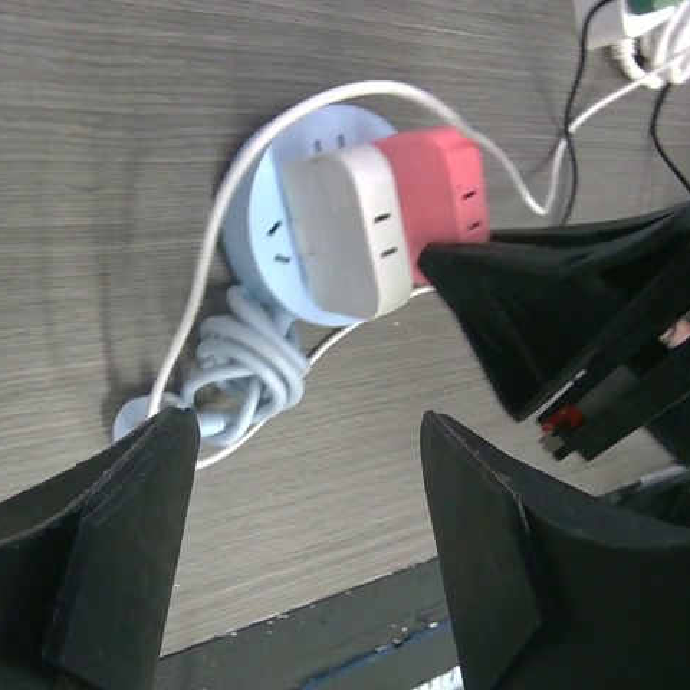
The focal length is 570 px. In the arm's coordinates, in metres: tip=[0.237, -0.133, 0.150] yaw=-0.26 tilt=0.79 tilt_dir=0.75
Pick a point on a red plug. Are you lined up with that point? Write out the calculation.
Red plug: at (437, 166)
Where the gripper would land if lowered straight down: (171, 328)
Offset right in the image ≈ 0.085 m
Offset up in the image ≈ 0.070 m
Image right, in the arm's axes = (cos(yaw), sin(yaw)) = (cos(-0.26), sin(-0.26)) = (0.966, -0.257)
Image up, in the arm's axes = (-sin(yaw), cos(yaw)) = (0.257, 0.966)
Move = offset right * image right + offset up * image up = 0.085 * (0.966, -0.257) + 0.070 * (0.257, 0.966) = (0.100, 0.046) m
Target = tip + move = (0.237, -0.133) + (0.100, 0.046) = (0.337, -0.087) m
Distance to move = sqrt(0.100^2 + 0.046^2) = 0.110 m
Lined up (within 0.02 m)? 0.110 >= 0.02, so no
